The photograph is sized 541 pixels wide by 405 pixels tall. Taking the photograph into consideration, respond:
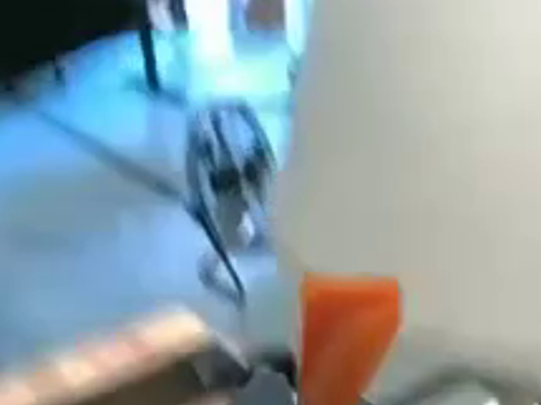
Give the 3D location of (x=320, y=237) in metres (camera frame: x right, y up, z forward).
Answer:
(0.020, -0.015, 0.330)

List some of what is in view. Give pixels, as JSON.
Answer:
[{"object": "orange-tipped paintbrush", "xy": [343, 343]}]

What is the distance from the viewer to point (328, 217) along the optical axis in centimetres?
32.5

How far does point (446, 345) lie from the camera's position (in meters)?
0.286

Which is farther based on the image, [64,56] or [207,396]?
[207,396]

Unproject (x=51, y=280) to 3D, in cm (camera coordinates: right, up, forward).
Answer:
(-81.6, -29.1, 298.5)

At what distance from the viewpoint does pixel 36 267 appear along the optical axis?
3.097 meters

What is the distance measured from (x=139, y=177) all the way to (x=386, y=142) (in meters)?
3.648

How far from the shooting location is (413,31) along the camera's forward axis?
10.78 inches

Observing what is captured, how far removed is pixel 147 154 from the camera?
4120 millimetres

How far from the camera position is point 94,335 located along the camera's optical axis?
2624 mm

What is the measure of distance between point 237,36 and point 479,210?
5.776 m

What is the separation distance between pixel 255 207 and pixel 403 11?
8.960ft

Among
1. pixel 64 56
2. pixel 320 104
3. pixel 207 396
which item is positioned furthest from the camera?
pixel 207 396

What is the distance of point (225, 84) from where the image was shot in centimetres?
506.2

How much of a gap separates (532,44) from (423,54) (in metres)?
0.036

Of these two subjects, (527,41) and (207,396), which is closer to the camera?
(527,41)

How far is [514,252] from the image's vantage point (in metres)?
0.267
